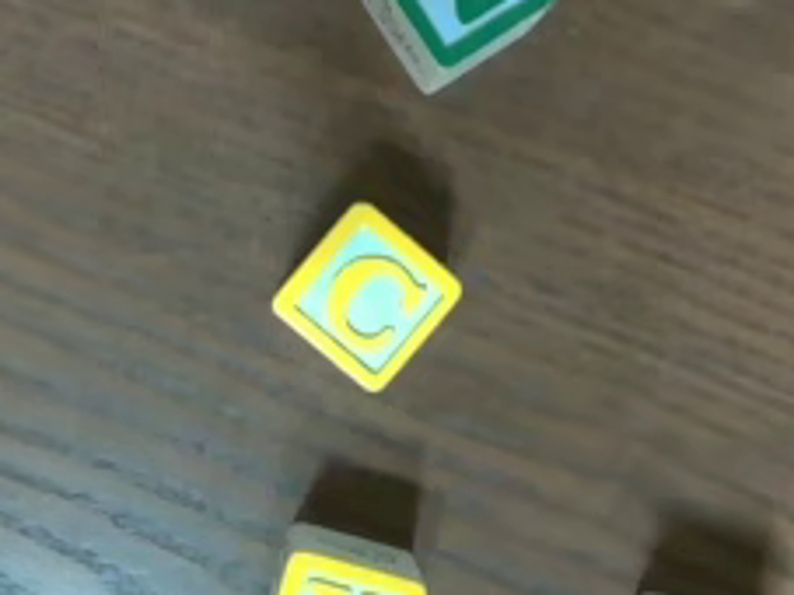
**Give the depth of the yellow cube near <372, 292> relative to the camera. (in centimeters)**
23.9 cm

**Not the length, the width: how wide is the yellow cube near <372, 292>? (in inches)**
1.2 in

